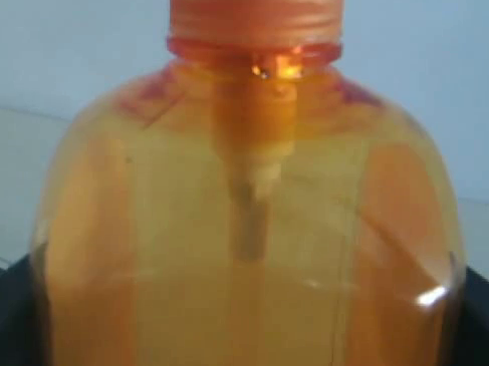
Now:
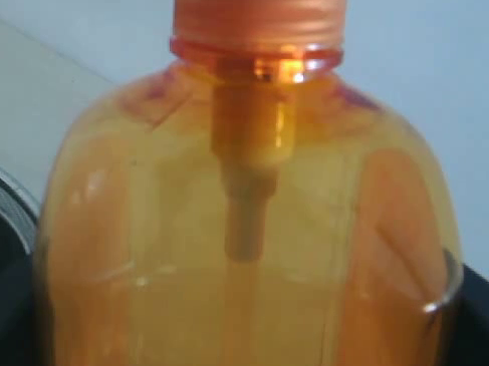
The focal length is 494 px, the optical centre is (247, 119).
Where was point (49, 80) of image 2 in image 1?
[53, 150]
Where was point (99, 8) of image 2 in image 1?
[78, 66]
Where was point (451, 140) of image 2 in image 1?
[459, 80]
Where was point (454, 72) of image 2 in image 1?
[437, 12]
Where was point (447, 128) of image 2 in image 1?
[450, 70]
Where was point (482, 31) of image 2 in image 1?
out of view
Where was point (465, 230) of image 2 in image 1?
out of view
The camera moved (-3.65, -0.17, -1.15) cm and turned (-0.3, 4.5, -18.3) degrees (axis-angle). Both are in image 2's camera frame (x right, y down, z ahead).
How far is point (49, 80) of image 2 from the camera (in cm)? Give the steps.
Match in image 1: (53, 150)
Lens distortion: small
Corrected for the turn = (53, 150) rotated by (0.3, -4.5, 18.3) degrees = (8, 78)
Disparity in x = 8 - 49 = -41 px
Pixels from centre = 8 - 247 = -239 px
Depth = (focal length × move right - pixels from centre × move ahead) / disparity = (494 × (-3.65) - (-239) × (-1.15)) / (-41) = (-1803.1 - 274.85) / (-41) = -2077.95 / (-41) = 50.7 cm
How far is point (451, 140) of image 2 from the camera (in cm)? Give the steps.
Match in image 1: (459, 80)
Lens distortion: small
Corrected for the turn = (459, 80) rotated by (0.3, -4.5, 18.3) degrees = (417, 139)
Disparity in x = 417 - 451 = -34 px
Pixels from centre = 417 - 247 = 170 px
Depth = (focal length × move right - pixels from centre × move ahead) / disparity = (494 × (-3.65) - 170 × (-1.15)) / (-34) = (-1803.1 - (-195.5)) / (-34) = -1607.6 / (-34) = 47.3 cm
